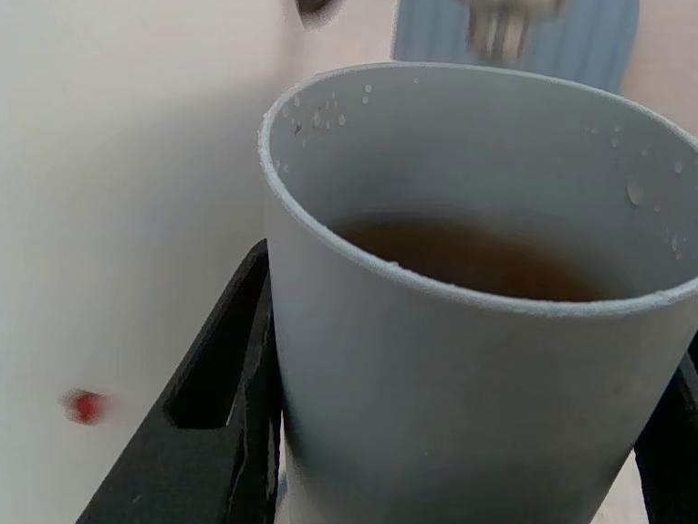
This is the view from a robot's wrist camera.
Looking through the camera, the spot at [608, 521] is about 291 millimeters away.
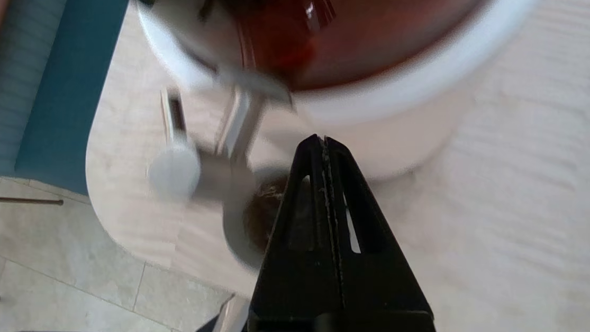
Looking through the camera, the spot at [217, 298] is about 1164 millimeters away.
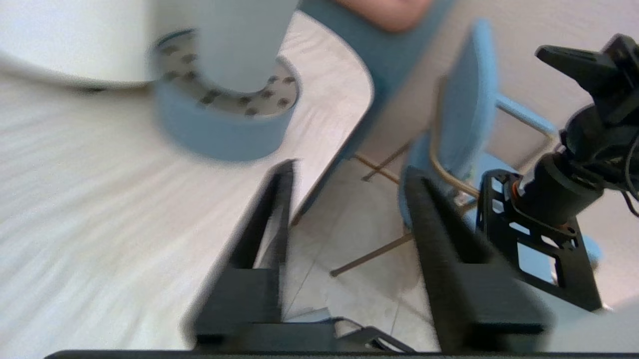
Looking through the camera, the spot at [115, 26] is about 242 millimeters away.
